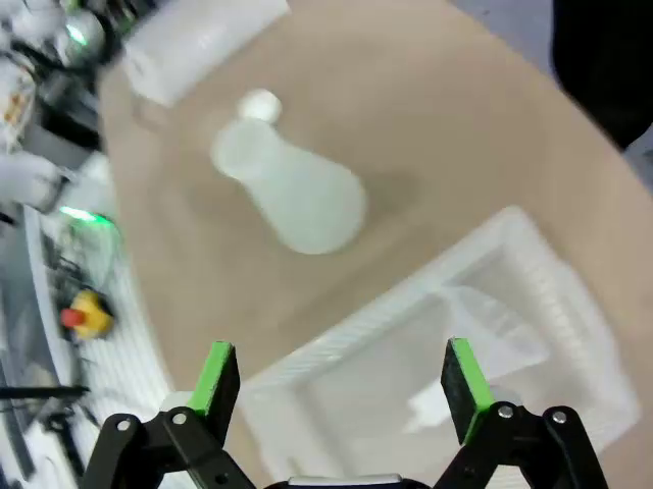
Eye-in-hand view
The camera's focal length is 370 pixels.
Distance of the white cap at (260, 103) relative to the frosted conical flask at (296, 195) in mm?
232

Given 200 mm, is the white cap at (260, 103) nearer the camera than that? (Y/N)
N

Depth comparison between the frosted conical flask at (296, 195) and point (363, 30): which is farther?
point (363, 30)

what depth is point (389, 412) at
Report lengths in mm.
340

